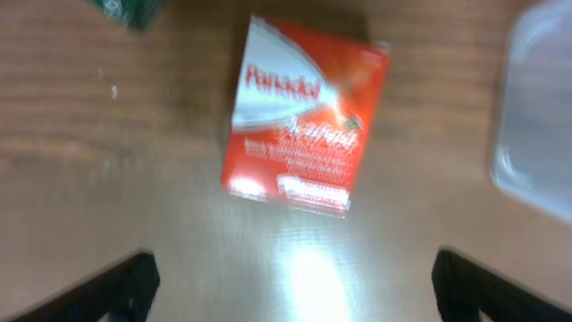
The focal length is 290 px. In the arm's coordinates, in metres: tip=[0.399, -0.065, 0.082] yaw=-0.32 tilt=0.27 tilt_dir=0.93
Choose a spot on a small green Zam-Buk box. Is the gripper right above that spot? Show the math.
Small green Zam-Buk box: at (138, 14)
Spot straight below the gripper: (276, 198)
Gap right in the image ~ -0.071 m
Gap up in the image ~ 0.096 m
Image right, in the arm's axes = (cos(yaw), sin(yaw)) = (cos(-0.32), sin(-0.32)) = (0.949, -0.315)
Image up, in the arm's axes = (-sin(yaw), cos(yaw)) = (0.315, 0.949)
Move = gap right * image right + gap up * image up = -0.071 * (0.949, -0.315) + 0.096 * (0.315, 0.949) = (-0.037, 0.113) m
Goal = tip + move = (0.399, -0.065) + (-0.037, 0.113) = (0.362, 0.048) m
Length of the move = sqrt((-0.037)**2 + 0.113**2) = 0.119 m
Lined up (within 0.02 m)? 0.119 >= 0.02, so no
